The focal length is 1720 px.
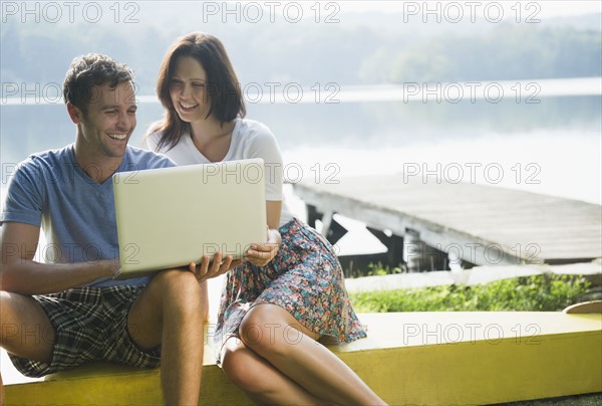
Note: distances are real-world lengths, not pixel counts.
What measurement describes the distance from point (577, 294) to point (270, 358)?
4.07m

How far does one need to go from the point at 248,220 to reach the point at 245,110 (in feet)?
3.00

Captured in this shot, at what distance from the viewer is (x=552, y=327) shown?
5223 millimetres

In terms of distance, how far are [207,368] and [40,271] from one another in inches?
26.4

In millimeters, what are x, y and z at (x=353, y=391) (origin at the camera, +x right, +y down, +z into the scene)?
(125, 447, 4078)

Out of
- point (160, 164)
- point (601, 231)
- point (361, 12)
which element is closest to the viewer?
point (160, 164)

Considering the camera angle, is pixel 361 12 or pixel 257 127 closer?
pixel 257 127

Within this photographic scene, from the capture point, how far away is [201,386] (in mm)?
4582

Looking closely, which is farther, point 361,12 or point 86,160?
point 361,12

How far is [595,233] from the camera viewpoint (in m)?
9.86

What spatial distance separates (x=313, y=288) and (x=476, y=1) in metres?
5.09

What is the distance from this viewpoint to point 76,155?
446cm

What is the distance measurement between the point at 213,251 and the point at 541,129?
55.5 ft

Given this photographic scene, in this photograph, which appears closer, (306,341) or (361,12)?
(306,341)

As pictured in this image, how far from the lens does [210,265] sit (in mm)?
4109

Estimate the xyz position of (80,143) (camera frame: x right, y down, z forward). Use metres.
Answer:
(-0.57, -0.15, 4.45)

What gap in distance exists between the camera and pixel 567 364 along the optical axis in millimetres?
5172

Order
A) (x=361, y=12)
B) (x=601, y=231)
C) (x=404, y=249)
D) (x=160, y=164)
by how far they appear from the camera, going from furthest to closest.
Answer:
1. (x=361, y=12)
2. (x=404, y=249)
3. (x=601, y=231)
4. (x=160, y=164)

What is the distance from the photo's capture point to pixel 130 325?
4.20m

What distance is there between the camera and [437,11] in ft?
32.4

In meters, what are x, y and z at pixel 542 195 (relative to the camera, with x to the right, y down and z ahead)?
(1.70, -0.05, 12.09)

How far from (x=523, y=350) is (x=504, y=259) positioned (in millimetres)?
4055

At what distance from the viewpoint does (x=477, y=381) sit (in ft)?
16.6
